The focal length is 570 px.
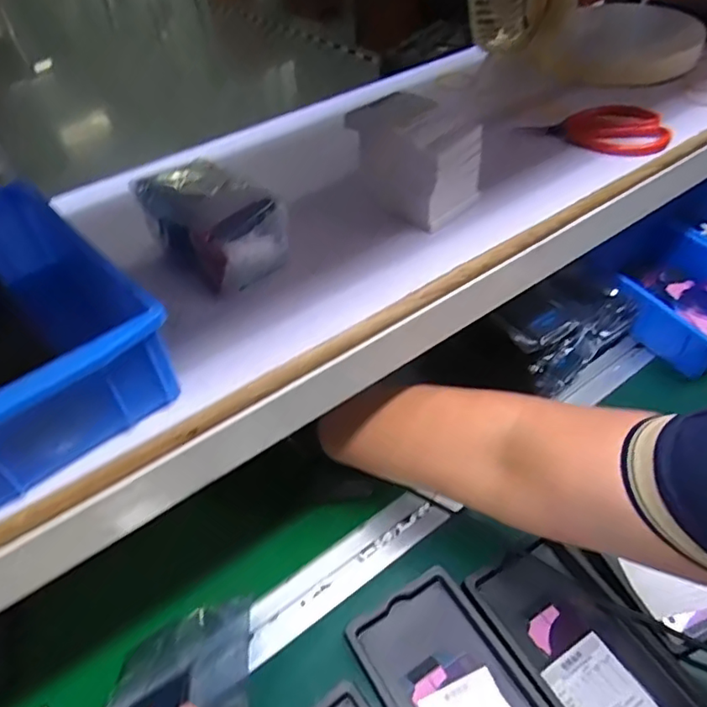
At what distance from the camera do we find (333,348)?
0.341m

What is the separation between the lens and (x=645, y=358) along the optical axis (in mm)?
613

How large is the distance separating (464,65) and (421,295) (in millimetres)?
398

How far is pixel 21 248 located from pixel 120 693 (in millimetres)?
296

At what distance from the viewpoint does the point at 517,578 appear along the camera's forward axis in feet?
1.471

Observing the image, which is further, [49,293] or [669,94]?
[669,94]

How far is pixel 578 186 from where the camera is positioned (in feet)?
1.667

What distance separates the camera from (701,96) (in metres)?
0.540

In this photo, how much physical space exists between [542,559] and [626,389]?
0.240 meters

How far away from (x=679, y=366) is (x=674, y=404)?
4.2cm

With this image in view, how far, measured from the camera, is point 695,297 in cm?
63.6

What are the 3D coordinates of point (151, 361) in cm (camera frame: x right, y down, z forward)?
(-10.1, 0.4, 28.2)

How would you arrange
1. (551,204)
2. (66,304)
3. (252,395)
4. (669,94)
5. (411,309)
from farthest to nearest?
(669,94) → (551,204) → (66,304) → (411,309) → (252,395)

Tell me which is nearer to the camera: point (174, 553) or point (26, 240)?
point (26, 240)

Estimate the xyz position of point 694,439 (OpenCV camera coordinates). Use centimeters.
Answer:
(17.7, 4.5, 29.4)

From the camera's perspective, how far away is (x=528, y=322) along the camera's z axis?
0.515m

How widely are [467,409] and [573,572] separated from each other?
160mm

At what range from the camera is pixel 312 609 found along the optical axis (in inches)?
17.95

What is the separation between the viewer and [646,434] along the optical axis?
314 millimetres

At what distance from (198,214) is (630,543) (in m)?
0.330

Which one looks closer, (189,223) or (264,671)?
(189,223)

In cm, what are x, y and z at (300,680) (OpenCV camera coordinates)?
(-3.9, 24.1, 41.8)

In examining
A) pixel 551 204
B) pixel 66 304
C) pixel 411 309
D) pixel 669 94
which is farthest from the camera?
pixel 669 94
